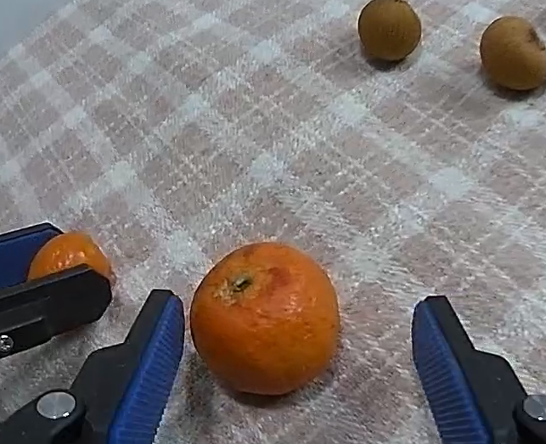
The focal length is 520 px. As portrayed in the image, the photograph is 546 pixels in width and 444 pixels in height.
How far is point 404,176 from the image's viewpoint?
0.167 metres

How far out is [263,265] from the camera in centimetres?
12.9

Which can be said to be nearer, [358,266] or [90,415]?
[90,415]

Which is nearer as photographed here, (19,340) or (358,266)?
(19,340)

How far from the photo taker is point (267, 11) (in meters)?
0.235

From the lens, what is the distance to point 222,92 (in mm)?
209

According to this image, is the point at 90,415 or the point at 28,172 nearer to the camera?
the point at 90,415

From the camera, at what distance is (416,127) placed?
177mm

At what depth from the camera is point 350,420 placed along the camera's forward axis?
0.429ft

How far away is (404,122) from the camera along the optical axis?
18.0cm

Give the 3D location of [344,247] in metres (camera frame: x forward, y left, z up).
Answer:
(0.159, -0.022, -0.008)

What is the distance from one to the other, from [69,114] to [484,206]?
185 millimetres

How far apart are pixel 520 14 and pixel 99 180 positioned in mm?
191

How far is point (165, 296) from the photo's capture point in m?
0.119

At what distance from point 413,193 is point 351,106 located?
0.046 m

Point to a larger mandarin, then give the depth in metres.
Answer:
(264,316), 0.121 metres

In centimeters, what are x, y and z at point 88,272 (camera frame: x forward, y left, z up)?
(15.1, 5.6, -1.6)

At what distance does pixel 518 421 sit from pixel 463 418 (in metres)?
0.011
